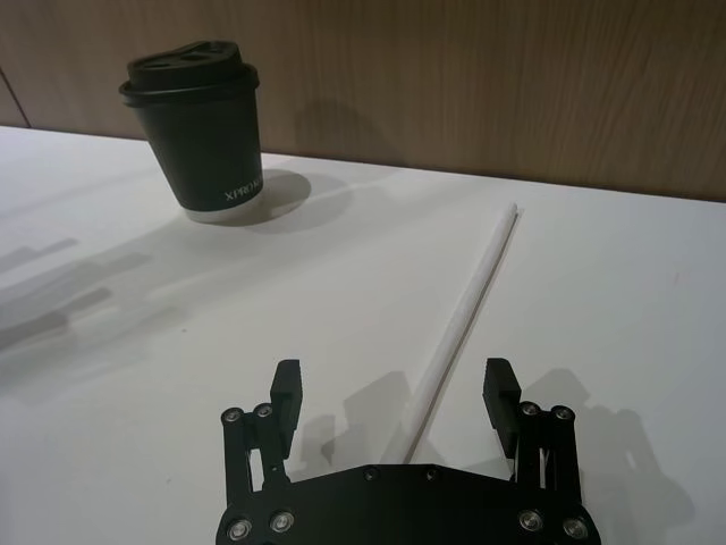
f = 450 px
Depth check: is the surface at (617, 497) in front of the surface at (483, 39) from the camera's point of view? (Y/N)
Y

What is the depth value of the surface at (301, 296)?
27.0 centimetres

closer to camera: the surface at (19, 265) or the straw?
The straw

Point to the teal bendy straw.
Not found

